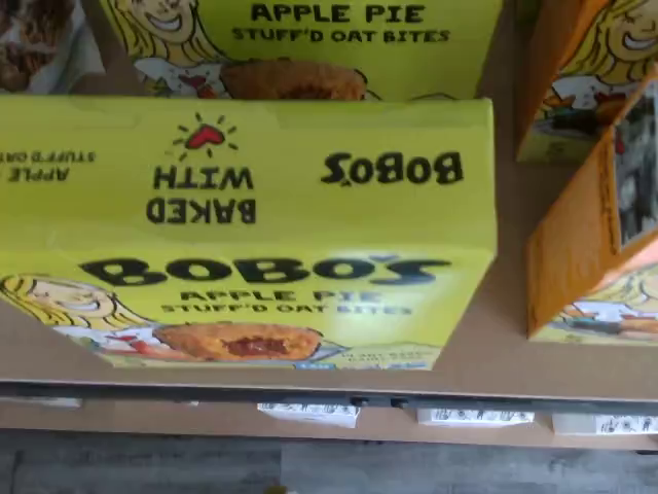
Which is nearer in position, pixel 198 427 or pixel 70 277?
pixel 70 277

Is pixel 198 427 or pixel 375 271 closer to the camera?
pixel 375 271

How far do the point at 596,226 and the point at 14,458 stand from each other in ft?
3.44

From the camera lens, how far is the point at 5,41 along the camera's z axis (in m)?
0.30

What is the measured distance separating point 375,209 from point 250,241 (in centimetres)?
3.4

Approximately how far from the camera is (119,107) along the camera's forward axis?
17.4 centimetres

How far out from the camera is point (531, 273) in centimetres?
30.0

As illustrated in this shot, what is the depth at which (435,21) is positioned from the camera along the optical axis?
24.1 centimetres

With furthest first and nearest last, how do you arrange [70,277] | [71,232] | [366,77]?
[366,77], [70,277], [71,232]

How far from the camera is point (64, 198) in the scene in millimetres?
166

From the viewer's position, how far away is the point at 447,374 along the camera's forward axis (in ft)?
0.98

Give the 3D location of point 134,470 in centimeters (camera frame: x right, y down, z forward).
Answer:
(-32.3, 33.6, 98.9)

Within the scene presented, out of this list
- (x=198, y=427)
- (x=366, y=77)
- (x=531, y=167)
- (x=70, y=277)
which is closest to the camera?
(x=70, y=277)

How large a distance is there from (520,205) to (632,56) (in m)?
0.10

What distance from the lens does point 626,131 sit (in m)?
0.20

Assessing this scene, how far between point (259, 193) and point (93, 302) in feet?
0.27

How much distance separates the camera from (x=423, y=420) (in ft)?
2.79

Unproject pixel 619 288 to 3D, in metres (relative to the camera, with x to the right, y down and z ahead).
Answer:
(0.097, 0.010, 0.216)

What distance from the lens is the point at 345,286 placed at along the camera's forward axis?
19.0cm

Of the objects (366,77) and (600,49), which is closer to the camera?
(600,49)

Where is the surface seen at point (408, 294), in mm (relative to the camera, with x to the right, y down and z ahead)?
(22, 12, 196)

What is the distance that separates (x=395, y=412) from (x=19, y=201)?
82.5 centimetres

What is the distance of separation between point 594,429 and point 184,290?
680mm
